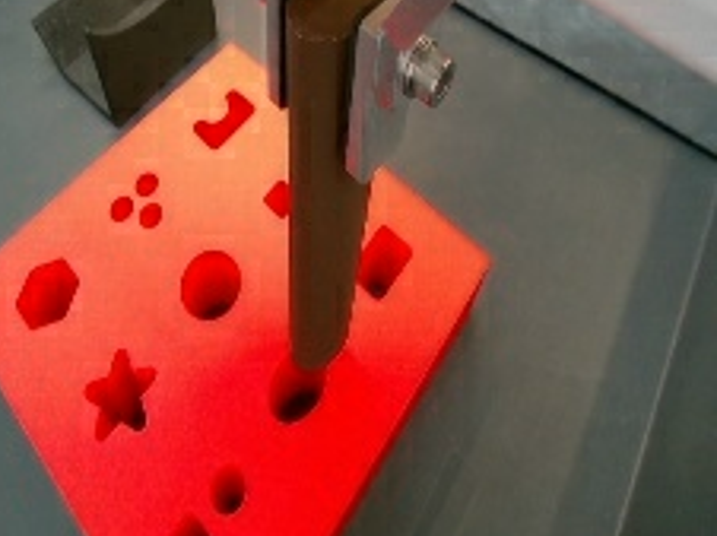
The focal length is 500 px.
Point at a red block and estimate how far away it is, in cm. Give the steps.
Pixel: (160, 391)
Edge pixels: (68, 192), (364, 488)
Apparent span = sqrt((364 - 68)^2 + (488 - 192)^2) = 419 px
True span ≈ 22.5 cm
Depth = focal length * true span / apparent span = 500 * 22.5 / 419 = 26.8 cm
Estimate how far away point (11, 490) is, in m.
0.284
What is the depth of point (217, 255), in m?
0.301
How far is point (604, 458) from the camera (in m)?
0.291
